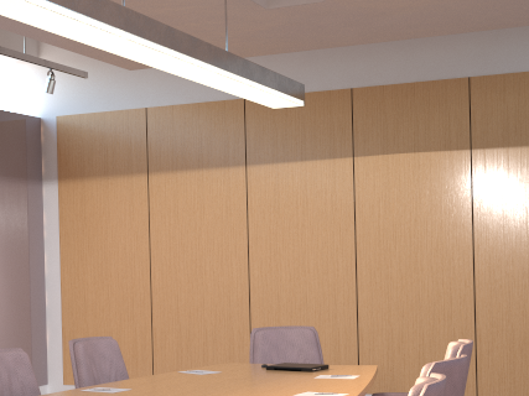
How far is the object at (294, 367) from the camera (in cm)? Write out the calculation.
Edge pixels: (261, 366), (328, 367)
Actual size ≈ 41.4 cm
Size in the image = √((328 - 261)² + (367 - 366)²) = 67 px
Focal length ≈ 1100 px
Distance from the camera = focal length · actual size / size in the image = 1100 · 41.4 / 67 = 679.7 cm
